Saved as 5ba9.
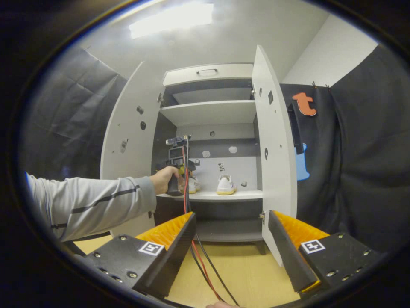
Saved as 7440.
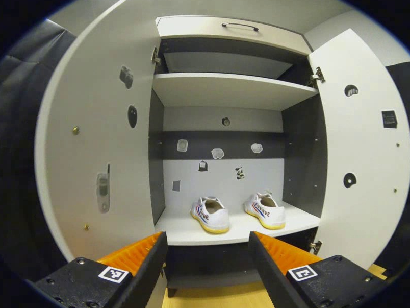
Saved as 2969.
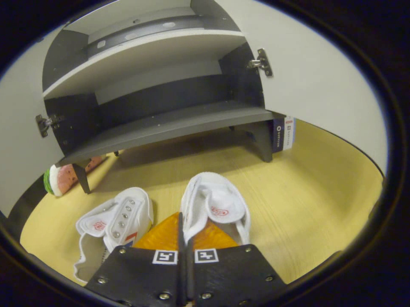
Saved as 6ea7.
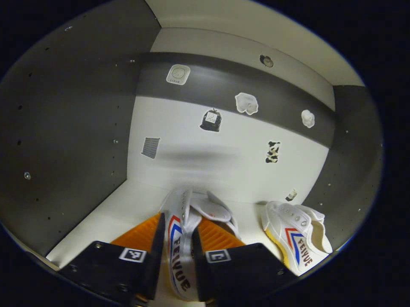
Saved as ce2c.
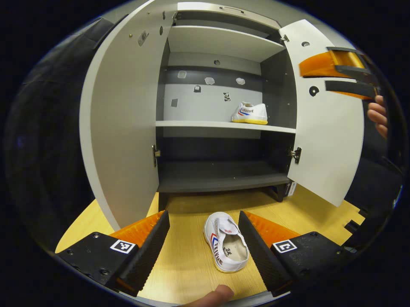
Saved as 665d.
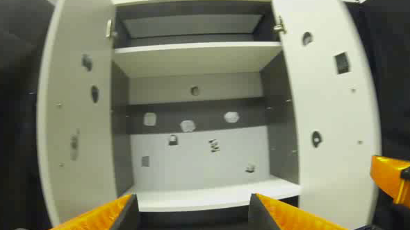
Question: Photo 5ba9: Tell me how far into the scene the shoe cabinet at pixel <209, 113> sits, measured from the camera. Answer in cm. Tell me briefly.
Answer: Roughly 71.3 centimeters.

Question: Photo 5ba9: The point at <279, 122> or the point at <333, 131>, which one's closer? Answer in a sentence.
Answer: The point at <279, 122> sits closer.

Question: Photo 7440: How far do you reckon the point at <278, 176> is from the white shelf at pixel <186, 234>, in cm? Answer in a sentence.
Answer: It's about 43.0 centimeters.

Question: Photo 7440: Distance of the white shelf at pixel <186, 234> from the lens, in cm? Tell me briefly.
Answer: 34.8 centimeters.

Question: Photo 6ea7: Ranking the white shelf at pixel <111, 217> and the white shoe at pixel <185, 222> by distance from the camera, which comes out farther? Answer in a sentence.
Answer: That would be the white shelf.

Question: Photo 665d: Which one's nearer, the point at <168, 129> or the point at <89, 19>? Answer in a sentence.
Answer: It looks like the point at <89, 19> is nearer.

